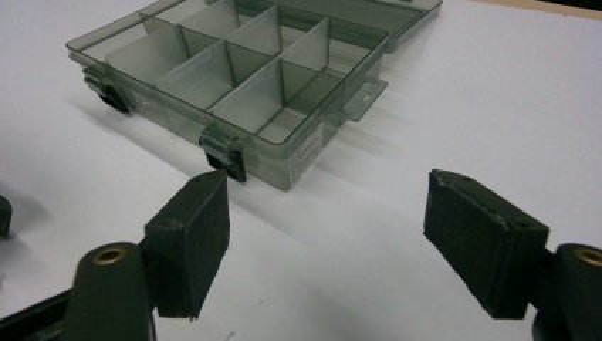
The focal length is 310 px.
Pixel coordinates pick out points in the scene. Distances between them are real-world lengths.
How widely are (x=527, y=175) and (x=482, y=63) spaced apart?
11.9 cm

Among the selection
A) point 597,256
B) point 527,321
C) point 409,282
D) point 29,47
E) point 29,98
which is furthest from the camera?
point 29,47

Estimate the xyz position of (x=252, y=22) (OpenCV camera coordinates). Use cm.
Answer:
(-3.7, -11.2, 23.2)

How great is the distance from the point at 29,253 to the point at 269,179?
0.133m

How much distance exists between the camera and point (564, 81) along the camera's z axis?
234 mm

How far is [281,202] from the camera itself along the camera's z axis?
176 millimetres

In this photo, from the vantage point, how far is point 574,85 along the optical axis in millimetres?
231

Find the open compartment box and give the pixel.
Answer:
[233, 85]

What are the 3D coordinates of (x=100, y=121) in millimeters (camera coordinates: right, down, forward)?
(-150, -36, 230)

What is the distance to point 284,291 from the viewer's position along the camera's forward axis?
14.5cm

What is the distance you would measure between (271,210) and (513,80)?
0.214 m

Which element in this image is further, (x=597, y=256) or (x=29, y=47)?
(x=29, y=47)

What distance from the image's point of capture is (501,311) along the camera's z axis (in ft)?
0.225

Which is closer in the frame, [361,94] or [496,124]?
[361,94]

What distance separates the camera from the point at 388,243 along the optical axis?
0.517 feet

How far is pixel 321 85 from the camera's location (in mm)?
190

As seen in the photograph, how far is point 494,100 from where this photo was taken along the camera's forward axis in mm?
224

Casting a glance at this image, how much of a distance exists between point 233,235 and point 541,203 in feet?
0.555
